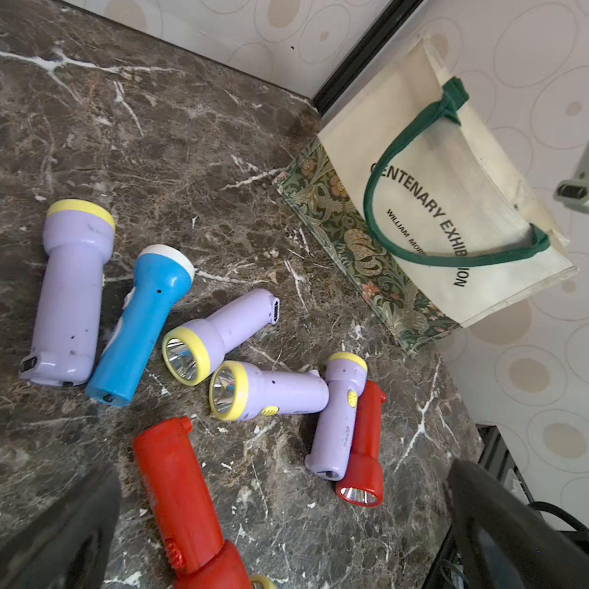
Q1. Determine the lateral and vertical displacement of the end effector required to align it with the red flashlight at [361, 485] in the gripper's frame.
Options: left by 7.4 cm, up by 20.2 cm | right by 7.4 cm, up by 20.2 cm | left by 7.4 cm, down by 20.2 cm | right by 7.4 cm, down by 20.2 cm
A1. right by 7.4 cm, down by 20.2 cm

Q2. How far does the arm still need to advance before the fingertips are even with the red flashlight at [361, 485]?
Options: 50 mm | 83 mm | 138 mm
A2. 138 mm

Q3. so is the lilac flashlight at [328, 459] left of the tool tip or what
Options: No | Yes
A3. No

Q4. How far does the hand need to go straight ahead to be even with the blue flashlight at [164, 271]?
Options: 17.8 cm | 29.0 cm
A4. 17.8 cm

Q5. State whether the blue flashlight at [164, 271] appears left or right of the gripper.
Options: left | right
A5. left

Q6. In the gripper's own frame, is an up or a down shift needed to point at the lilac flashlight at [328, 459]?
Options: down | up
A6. down

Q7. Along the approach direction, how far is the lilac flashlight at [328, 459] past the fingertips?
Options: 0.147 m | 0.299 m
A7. 0.147 m

